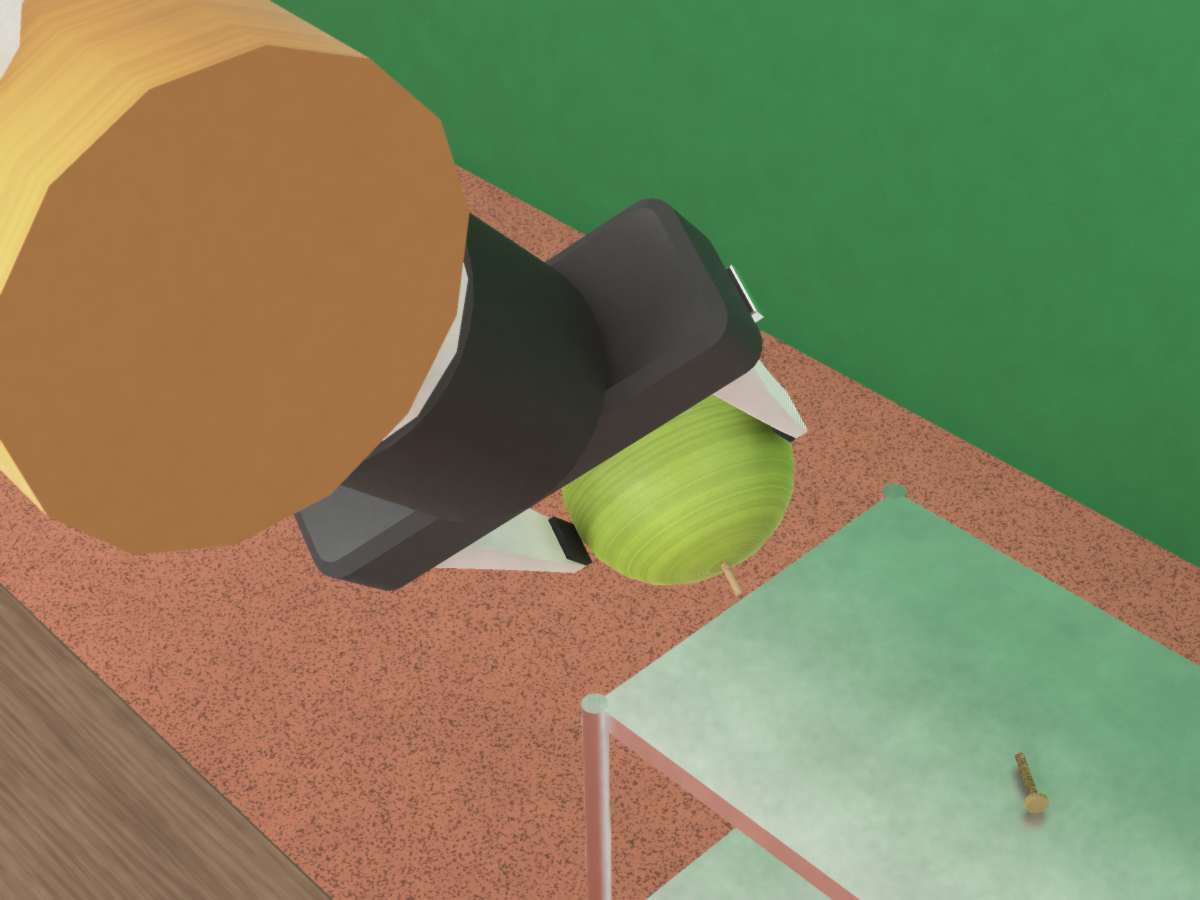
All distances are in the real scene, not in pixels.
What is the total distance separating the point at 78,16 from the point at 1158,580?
2.296 meters

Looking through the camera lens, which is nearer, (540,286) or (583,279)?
(540,286)

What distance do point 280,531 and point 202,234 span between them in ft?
7.490

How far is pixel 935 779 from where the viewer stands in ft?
3.919

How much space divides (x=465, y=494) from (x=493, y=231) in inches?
2.18

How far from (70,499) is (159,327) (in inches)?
1.12

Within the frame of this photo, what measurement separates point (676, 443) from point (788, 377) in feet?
7.411

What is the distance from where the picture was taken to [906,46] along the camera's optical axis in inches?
94.75

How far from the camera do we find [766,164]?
8.835ft

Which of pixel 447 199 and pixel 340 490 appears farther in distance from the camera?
pixel 340 490

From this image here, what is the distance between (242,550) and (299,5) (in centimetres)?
128.6

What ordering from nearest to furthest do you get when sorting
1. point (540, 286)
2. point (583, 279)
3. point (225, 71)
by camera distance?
point (225, 71)
point (540, 286)
point (583, 279)

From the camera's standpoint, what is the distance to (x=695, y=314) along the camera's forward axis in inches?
16.64

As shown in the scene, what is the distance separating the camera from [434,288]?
1.010ft

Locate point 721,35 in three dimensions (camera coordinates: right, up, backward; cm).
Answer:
(16.6, 56.8, -264.3)

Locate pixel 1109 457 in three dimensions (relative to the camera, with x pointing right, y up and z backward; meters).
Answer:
(0.652, -0.010, -2.467)

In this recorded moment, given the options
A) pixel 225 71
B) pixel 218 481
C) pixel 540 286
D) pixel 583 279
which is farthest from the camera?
pixel 583 279

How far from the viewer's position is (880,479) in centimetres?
258.7

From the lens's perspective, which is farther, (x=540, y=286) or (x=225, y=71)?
(x=540, y=286)

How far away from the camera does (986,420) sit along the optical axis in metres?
2.600

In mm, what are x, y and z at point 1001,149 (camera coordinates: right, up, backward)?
(493, 369, -2369)

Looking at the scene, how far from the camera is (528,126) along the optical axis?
3061 millimetres

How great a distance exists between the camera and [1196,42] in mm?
2099
